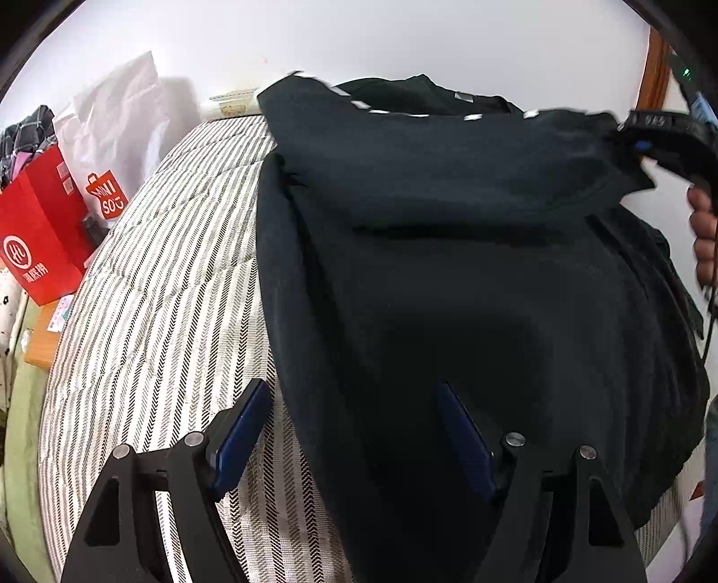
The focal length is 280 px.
- What's the depth of the spot at pixel x=514, y=463 in this frame?
A) 1.7 cm B) 3.2 cm C) 6.1 cm D) 11.7 cm
- C
- Tell me the distance from the camera to the spot at pixel x=519, y=260.
A) 10.2 cm B) 17.4 cm
- B
- Tell me how far it is between the spot at pixel x=514, y=463 and the spot at pixel x=545, y=342.
A) 11.1 cm B) 20.5 cm
- A
- Is the spot at pixel x=451, y=480 less than 8 cm out from the lens?
A) Yes B) No
- B
- how far away is the spot at pixel x=383, y=103 from the camera in this shot
A) 64.6 cm B) 31.9 cm
- B
